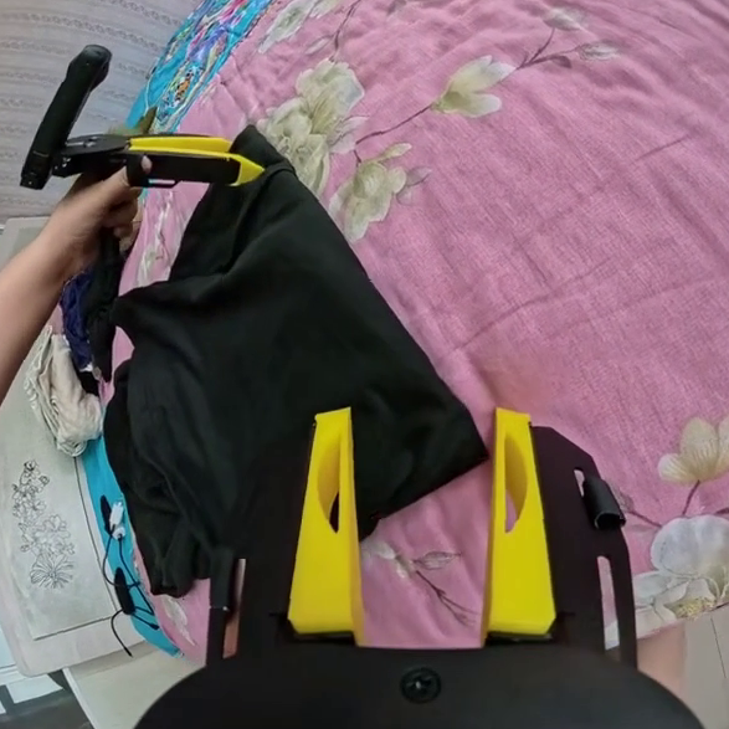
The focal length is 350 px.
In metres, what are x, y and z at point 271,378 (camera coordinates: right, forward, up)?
(-0.076, 0.280, -0.010)

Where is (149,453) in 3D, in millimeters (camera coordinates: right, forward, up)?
(-232, 329, -86)

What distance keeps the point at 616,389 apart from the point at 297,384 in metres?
0.21

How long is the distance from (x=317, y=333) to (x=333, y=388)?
0.133 feet

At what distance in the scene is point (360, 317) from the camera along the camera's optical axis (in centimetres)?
21.7

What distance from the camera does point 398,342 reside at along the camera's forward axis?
0.20 m

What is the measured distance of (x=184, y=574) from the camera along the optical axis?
0.41 m

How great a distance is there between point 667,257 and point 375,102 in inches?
10.43

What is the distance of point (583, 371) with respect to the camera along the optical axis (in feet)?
0.51

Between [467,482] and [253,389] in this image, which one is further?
[253,389]

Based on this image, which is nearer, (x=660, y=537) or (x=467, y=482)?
(x=660, y=537)

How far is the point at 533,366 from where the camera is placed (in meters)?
0.17

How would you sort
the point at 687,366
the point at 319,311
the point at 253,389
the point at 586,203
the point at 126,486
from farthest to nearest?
the point at 126,486, the point at 253,389, the point at 319,311, the point at 586,203, the point at 687,366

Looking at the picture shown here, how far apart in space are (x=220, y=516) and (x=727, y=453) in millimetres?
393

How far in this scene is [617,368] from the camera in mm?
143

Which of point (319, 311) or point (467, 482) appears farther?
point (319, 311)

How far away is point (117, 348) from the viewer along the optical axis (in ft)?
2.52

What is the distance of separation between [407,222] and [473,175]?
0.06 meters

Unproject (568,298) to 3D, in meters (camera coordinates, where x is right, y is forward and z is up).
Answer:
(0.105, 0.161, 0.038)

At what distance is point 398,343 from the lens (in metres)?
0.20

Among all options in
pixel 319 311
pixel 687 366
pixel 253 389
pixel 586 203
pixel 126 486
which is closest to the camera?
pixel 687 366

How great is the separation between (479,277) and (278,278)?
0.511 feet

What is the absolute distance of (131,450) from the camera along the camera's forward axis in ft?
1.77
